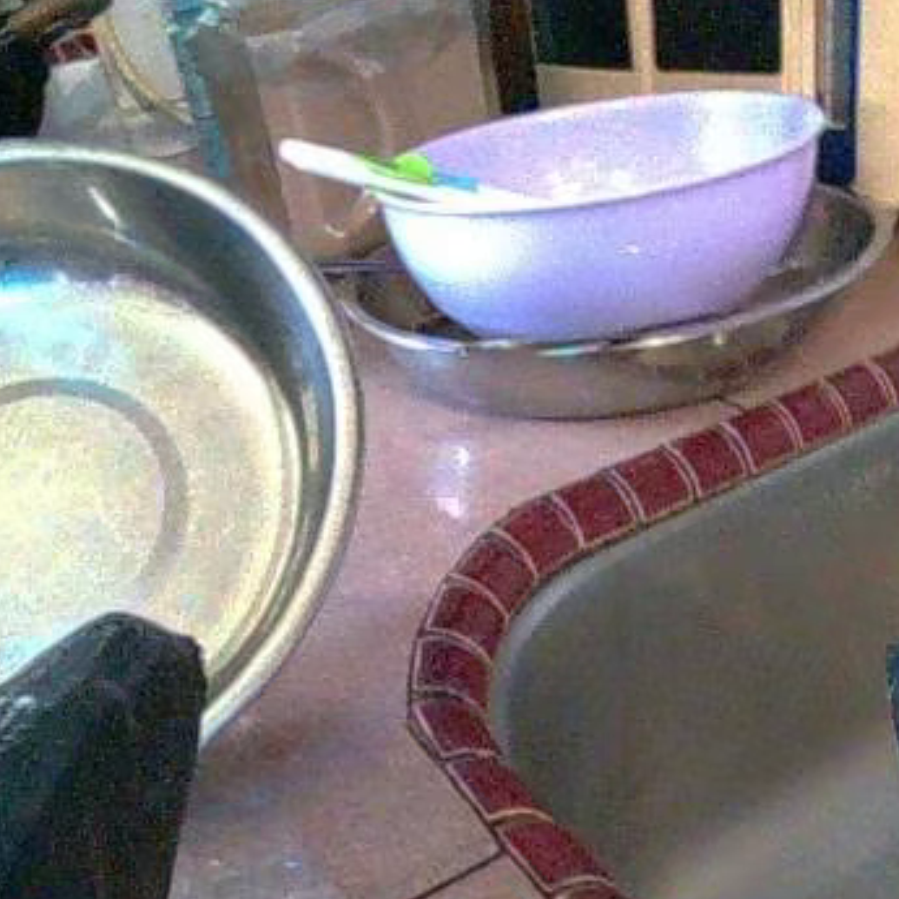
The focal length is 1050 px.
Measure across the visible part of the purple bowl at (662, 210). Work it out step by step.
Actual size ≈ 12.4 cm
Endpoints: (396, 248), (809, 190)
Apparent size = √((809 − 396)² + (248 − 190)²) = 417 px
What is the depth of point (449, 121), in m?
0.454
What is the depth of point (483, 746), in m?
0.208
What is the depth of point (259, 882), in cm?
17.9
